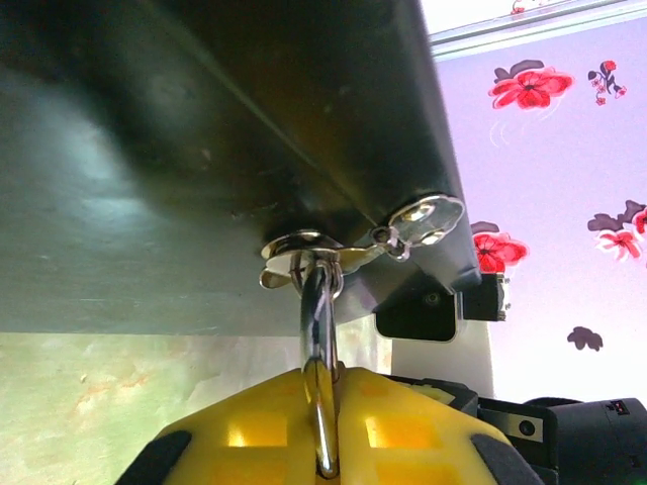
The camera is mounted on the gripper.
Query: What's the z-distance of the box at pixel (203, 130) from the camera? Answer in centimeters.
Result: 5.2 centimeters.
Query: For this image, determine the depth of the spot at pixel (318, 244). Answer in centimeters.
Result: 8.8 centimeters.
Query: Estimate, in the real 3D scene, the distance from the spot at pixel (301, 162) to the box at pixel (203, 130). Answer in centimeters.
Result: 1.6 centimeters.
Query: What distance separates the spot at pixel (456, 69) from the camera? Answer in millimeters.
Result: 689 millimeters.
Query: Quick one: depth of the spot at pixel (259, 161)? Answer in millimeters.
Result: 60 millimeters.
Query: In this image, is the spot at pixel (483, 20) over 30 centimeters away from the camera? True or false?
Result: True.
